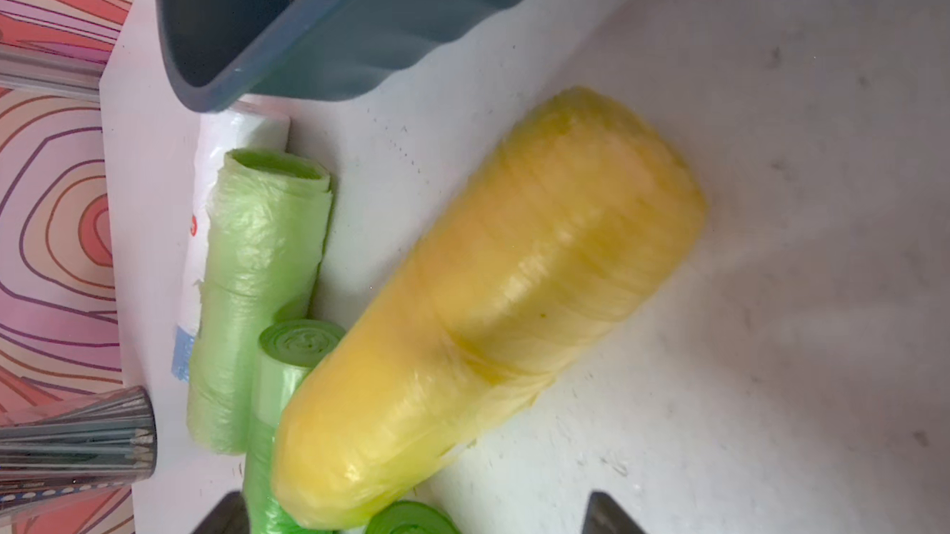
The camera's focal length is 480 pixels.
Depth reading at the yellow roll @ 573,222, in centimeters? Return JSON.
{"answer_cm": 10.1}
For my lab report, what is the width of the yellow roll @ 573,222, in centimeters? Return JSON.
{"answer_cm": 4.8}
